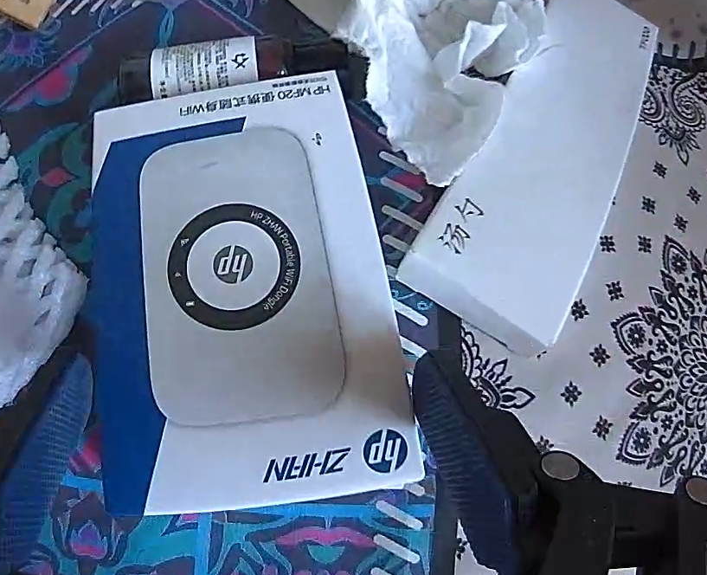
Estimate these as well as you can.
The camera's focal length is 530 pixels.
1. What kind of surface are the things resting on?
Colourful and black-and-white patterned cloth
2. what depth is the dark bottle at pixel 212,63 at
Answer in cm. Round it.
About 15 cm
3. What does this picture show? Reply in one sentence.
A gripper reaches over a white and blue HP portable WiFi box, with a plain white box, crumpled white tissue and a dark bottle nearby on patterned cloth.
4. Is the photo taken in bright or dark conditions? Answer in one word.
Bright
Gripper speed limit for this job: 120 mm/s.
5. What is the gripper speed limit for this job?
120 mm/s
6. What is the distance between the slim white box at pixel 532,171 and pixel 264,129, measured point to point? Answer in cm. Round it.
About 8 cm
